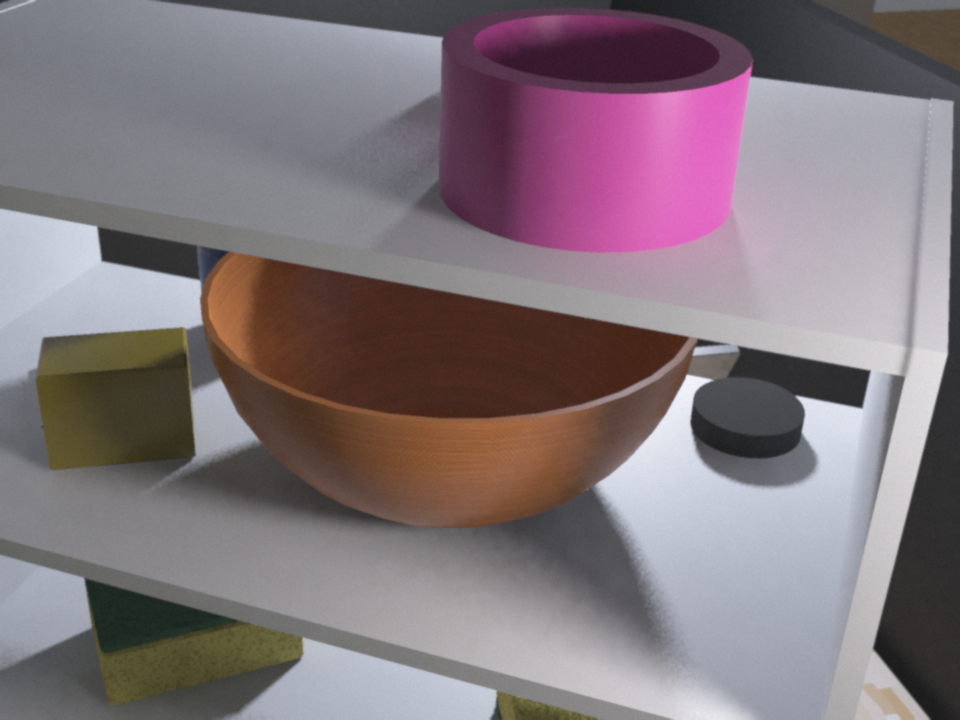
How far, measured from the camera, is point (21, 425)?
1.784ft

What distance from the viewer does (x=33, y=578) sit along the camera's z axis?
68.2 centimetres

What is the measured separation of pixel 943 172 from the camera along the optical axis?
1.420ft

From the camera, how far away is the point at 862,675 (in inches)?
14.67

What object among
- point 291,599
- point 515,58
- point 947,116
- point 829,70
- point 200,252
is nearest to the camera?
point 515,58

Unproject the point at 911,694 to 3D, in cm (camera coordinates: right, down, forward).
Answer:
(30.3, 23.5, 87.0)

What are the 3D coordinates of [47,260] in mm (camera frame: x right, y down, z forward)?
(-225, -52, 644)

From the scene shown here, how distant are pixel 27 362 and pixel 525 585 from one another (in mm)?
279

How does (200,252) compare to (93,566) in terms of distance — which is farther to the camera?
(200,252)

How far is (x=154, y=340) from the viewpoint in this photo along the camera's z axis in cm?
52.1

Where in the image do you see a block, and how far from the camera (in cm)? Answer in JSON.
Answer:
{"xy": [116, 398], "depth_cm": 50.4}

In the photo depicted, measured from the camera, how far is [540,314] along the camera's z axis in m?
0.574

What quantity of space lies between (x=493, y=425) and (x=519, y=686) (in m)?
0.091

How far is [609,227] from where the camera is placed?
0.361 metres

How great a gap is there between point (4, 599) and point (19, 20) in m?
0.304

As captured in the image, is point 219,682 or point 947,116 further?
point 219,682

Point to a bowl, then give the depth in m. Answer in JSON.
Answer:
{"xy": [432, 377], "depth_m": 0.574}

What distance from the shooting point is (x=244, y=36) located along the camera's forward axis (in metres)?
0.554

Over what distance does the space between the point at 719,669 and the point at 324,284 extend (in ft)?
0.813
